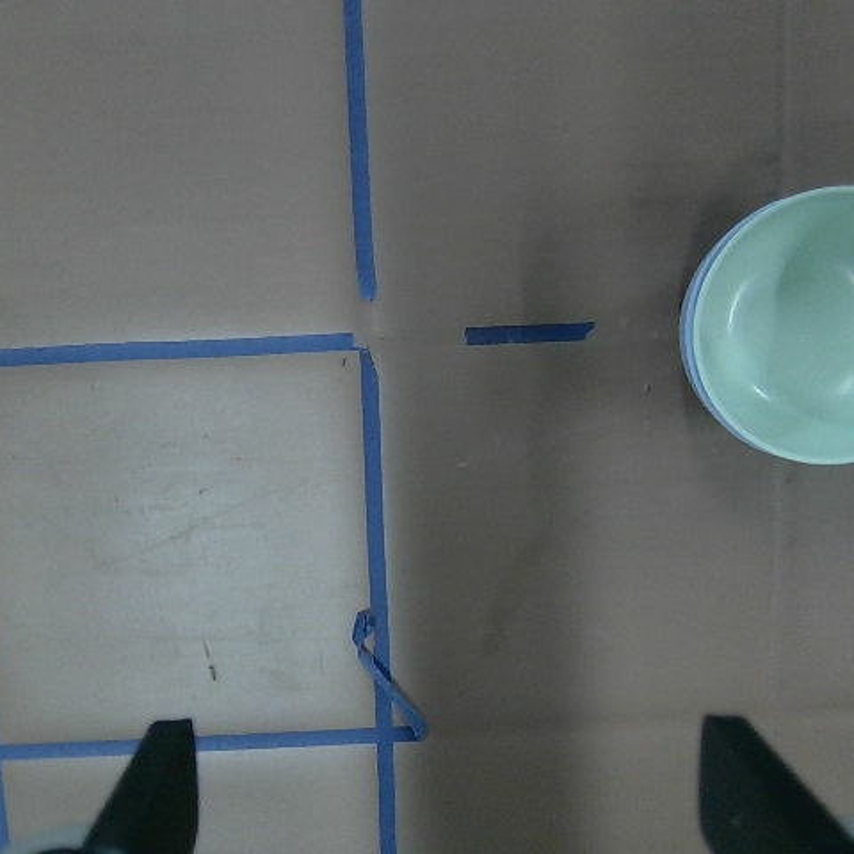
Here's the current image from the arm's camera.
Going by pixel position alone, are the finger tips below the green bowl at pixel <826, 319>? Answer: yes
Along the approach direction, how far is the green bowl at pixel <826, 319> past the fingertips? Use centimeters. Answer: 31.2 cm
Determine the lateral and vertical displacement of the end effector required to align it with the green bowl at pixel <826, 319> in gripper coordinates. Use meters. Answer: right by 0.233 m, up by 0.087 m
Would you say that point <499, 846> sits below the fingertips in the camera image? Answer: yes
